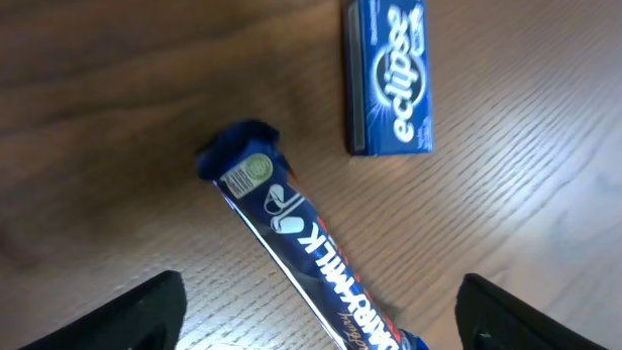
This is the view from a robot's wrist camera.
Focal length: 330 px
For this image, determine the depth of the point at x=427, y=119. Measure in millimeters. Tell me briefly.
I'd estimate 156 mm.
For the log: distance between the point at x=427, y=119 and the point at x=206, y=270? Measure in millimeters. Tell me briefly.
Somewhere around 122 mm.
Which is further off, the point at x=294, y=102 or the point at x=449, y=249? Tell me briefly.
Probably the point at x=449, y=249.
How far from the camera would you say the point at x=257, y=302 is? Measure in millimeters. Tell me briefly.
148 mm or so.
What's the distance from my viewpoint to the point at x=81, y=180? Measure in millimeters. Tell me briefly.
I'd estimate 122 mm.
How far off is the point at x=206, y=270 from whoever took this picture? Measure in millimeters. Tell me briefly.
That's 139 mm.
